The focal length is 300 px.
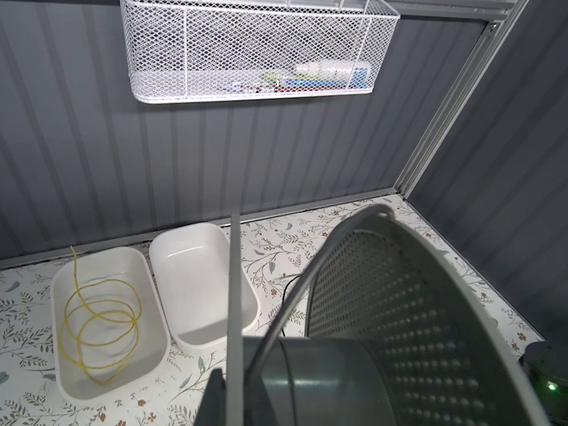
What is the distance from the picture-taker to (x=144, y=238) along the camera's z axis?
654 millimetres

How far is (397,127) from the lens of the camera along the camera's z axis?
83.8 cm

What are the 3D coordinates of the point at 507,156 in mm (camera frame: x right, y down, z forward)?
(497, -120, 775)

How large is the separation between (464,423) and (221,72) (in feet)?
1.311

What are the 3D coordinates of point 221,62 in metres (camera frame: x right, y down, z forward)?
(-0.083, -0.184, 0.381)

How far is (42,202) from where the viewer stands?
0.508 metres

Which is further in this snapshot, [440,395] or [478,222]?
[478,222]

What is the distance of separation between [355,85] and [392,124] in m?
0.348

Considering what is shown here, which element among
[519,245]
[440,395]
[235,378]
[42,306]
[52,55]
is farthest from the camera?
[519,245]

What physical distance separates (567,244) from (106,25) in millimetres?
933

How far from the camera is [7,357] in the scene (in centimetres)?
41.4

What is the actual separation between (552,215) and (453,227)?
0.216m

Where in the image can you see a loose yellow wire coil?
(99,331)

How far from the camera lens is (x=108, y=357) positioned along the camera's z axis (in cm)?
45.4

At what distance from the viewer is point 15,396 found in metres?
0.385

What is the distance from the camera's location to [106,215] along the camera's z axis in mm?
595

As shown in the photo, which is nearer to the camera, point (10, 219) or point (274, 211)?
point (10, 219)

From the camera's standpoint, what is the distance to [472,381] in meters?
0.090
